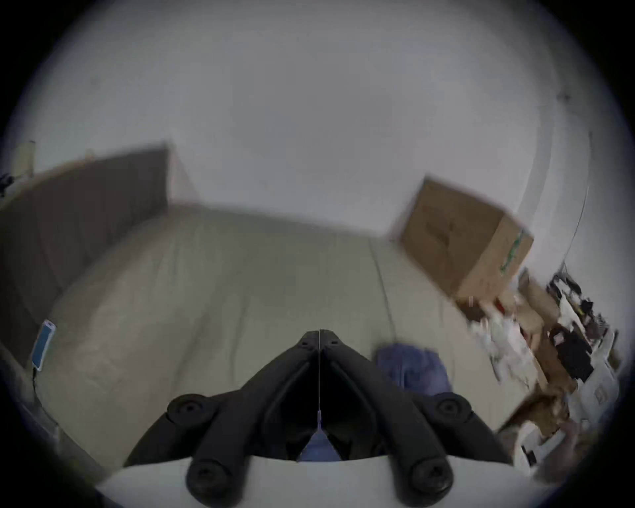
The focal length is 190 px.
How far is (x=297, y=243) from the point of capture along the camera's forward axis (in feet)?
2.79

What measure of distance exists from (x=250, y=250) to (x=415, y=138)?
1.08 m

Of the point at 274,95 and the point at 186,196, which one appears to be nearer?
the point at 274,95

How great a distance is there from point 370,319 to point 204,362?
0.47 m

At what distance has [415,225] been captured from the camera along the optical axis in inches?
42.05

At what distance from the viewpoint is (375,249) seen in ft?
3.49

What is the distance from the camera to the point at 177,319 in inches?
13.66

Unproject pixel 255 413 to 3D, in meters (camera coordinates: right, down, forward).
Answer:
(-0.020, 0.050, 0.044)

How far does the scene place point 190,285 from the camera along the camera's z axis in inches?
17.75

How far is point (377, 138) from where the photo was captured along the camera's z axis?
87.3cm

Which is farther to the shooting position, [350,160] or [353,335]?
[350,160]

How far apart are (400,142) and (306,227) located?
0.75 metres

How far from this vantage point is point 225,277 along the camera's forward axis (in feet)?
1.74

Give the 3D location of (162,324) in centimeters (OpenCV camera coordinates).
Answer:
(-36.1, 16.1, 31.9)

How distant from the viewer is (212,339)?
1.135 feet

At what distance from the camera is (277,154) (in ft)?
2.87

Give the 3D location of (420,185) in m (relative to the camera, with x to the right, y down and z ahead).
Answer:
(0.651, -0.441, 1.033)

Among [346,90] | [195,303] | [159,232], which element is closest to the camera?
[195,303]

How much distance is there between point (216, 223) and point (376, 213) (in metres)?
0.91

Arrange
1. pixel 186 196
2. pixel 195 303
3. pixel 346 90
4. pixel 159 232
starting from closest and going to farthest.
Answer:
pixel 195 303 → pixel 159 232 → pixel 346 90 → pixel 186 196

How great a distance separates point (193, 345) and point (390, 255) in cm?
101.9

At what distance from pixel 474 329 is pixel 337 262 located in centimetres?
69.6

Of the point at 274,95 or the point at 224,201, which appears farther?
the point at 224,201
